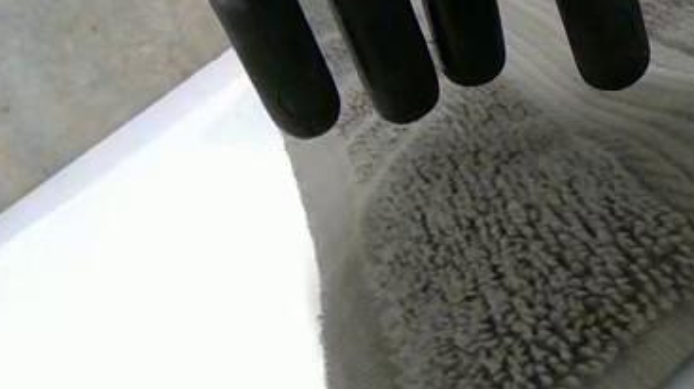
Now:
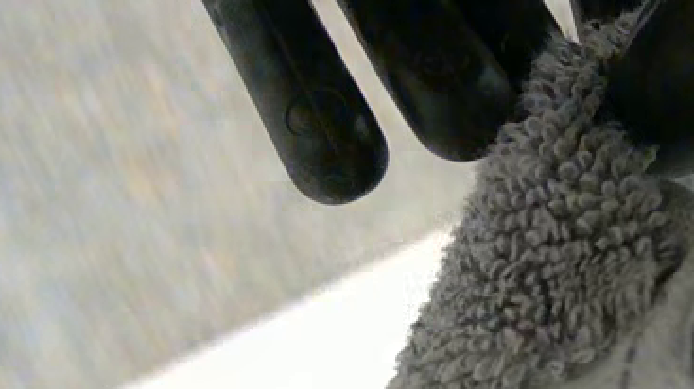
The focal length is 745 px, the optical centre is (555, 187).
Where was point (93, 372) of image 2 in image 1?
[13, 184]
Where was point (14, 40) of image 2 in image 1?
out of view
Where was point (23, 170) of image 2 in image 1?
out of view
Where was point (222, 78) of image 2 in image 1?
out of view
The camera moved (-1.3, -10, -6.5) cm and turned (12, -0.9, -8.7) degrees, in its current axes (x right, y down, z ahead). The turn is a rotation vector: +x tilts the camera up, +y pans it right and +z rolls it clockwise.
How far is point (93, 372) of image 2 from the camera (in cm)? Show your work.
Match in image 1: (13, 184)
Lens distortion: too large to triangulate
Depth ≈ 59.6 cm
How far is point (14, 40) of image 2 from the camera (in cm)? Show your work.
Match in image 1: out of view, so can't triangulate
Depth ≈ 54.5 cm
